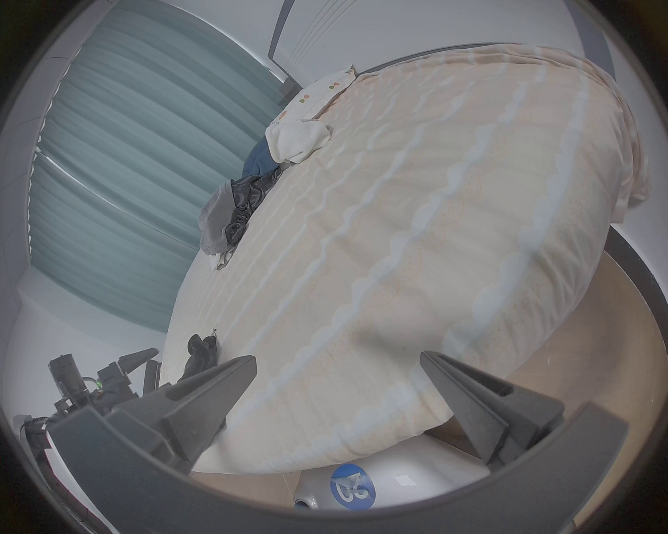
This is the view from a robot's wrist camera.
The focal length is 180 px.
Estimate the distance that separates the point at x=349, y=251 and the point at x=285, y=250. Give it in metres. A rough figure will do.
0.13

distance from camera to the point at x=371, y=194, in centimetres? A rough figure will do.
19

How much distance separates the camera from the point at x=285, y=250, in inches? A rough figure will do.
11

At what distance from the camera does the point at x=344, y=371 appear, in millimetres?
130

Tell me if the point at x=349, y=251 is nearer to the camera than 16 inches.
yes

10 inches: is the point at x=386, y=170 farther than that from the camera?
no

